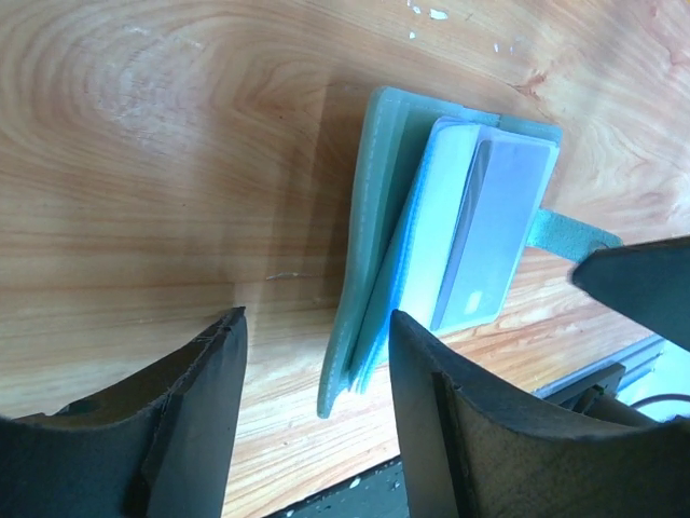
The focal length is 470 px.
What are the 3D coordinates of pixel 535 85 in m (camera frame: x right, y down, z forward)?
(0.085, -0.078, 0.213)

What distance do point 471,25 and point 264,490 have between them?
20.2cm

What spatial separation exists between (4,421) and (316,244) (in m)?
0.127

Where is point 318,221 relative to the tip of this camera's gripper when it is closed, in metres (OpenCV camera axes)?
(0.000, -0.032, 0.009)

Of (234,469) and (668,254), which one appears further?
(234,469)

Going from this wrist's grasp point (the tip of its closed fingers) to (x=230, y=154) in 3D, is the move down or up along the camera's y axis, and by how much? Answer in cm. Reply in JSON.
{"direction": "up", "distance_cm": 4.8}

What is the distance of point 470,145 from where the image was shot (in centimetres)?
16.9

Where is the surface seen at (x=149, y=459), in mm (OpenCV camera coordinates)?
(-27, 27, 62)

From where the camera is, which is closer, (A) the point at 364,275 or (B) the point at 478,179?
(A) the point at 364,275

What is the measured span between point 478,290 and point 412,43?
0.382 ft

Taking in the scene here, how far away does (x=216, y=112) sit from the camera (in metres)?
0.120

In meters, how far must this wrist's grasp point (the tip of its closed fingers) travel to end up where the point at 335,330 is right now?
0.016

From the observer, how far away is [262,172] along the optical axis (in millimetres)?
136

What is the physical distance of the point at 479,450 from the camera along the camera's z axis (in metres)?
0.065

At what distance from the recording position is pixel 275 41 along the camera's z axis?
124 mm

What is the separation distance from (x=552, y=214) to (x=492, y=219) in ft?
0.192

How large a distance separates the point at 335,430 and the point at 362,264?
9.5 cm

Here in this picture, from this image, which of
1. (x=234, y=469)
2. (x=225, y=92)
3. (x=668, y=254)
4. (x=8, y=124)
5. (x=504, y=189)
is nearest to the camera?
(x=8, y=124)

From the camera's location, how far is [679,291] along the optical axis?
14.9 cm

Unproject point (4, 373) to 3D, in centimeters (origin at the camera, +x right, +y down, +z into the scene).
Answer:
(-8.4, 2.8, 10.9)

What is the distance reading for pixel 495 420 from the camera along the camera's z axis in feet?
0.221

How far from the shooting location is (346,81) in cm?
14.4

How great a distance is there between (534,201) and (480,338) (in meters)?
0.090

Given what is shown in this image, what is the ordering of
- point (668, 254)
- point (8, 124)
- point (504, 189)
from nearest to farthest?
point (8, 124) → point (668, 254) → point (504, 189)

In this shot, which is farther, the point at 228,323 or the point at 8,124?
the point at 228,323

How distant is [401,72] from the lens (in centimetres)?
15.8

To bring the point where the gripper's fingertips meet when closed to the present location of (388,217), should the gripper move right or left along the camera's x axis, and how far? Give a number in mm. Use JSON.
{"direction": "right", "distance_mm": 24}
